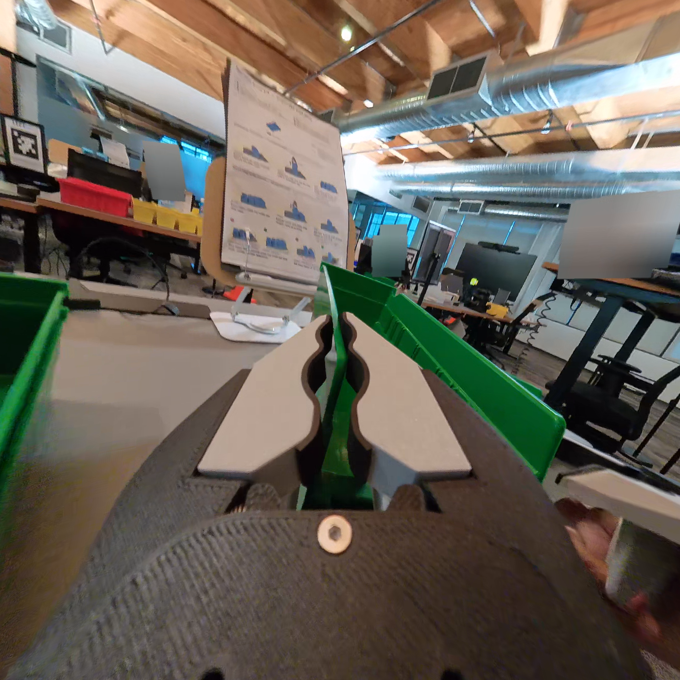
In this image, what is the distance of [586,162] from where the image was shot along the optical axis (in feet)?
12.832

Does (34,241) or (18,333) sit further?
(34,241)

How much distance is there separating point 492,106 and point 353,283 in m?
3.555

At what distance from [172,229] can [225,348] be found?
1.393 metres

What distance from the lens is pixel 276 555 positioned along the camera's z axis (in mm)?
47

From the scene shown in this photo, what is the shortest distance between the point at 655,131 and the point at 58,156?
6492 millimetres

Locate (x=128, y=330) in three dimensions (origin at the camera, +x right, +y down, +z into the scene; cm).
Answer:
(-37.4, -1.7, 50.3)

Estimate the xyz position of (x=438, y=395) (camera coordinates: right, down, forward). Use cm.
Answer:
(2.9, 1.6, 8.5)

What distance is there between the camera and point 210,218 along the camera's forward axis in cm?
51.2

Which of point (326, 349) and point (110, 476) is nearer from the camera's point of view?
point (326, 349)

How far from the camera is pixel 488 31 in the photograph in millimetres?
3026

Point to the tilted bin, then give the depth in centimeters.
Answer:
[459,353], 20.0 centimeters

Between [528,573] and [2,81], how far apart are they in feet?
22.558

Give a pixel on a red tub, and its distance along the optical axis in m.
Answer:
(95,197), 1.399 m

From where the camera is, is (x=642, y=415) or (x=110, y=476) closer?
(x=110, y=476)

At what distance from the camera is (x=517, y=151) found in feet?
16.097

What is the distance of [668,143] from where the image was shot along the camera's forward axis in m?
3.704

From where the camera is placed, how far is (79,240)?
1.681 meters

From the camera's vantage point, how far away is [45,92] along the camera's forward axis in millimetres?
4713
